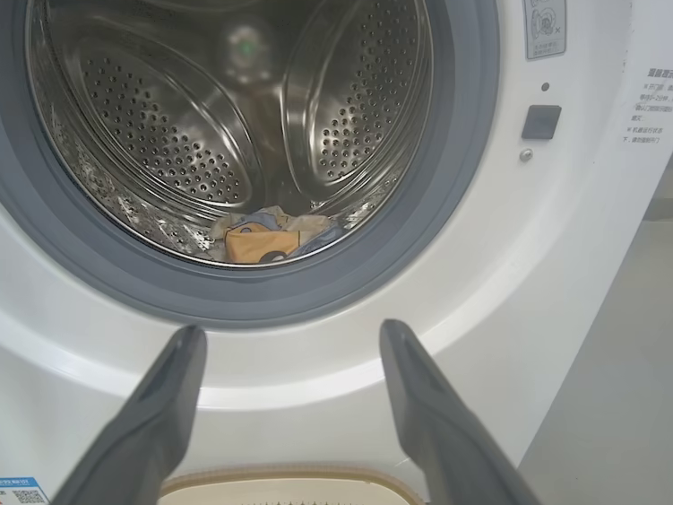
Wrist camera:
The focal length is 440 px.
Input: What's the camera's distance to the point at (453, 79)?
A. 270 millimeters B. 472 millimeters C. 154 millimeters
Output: A.
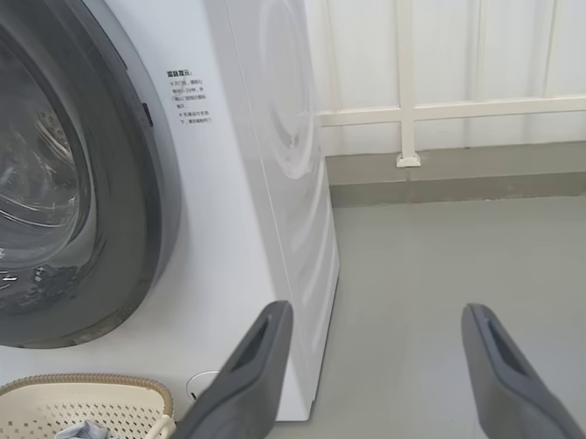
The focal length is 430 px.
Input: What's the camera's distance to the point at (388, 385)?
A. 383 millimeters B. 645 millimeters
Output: B.
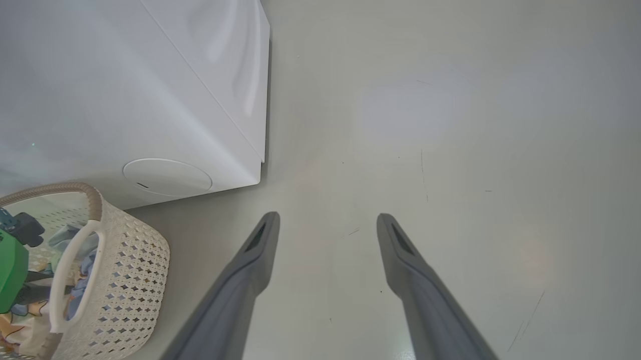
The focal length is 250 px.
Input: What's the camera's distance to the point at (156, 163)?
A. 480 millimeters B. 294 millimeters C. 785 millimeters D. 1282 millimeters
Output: B.
